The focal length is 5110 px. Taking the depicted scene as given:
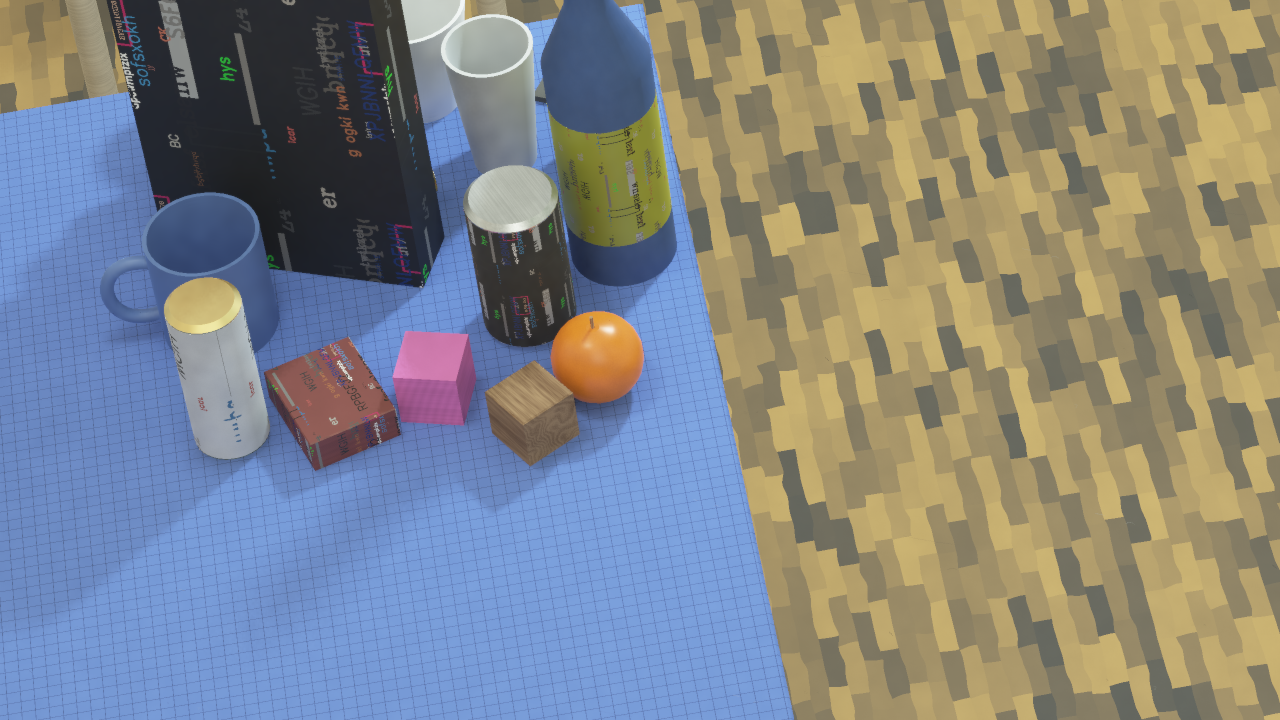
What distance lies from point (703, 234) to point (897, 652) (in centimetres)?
55.9

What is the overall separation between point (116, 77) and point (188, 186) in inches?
57.88

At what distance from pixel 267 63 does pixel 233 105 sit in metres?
0.06

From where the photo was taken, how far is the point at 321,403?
3527 mm

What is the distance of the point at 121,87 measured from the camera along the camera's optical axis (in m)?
5.06

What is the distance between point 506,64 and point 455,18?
0.05 metres

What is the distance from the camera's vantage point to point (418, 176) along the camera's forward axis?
11.776 feet

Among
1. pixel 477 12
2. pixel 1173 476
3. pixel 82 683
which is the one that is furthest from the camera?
pixel 477 12

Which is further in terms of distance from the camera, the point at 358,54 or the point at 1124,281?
the point at 1124,281

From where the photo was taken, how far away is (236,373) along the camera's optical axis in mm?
3478

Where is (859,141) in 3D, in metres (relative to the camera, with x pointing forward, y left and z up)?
(4.897, -0.210, 0.209)

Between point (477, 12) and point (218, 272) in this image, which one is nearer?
point (218, 272)

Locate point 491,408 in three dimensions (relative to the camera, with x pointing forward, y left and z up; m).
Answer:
(3.504, 0.102, -0.033)

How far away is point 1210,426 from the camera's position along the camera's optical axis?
4595mm

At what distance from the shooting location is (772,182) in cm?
487.1

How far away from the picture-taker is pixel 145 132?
11.786ft

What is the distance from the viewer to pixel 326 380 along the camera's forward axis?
3542 millimetres
